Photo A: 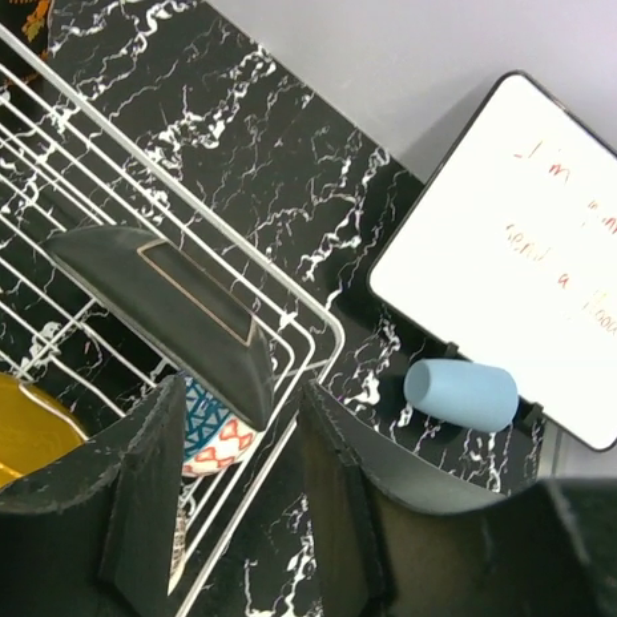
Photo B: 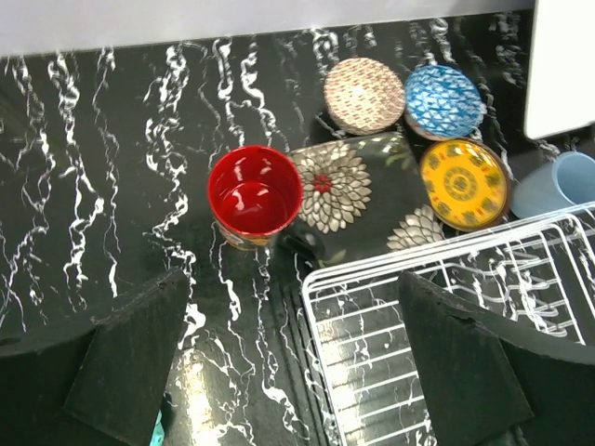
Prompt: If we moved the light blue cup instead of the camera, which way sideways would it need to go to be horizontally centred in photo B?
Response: Left.

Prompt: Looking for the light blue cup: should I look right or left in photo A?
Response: Right.

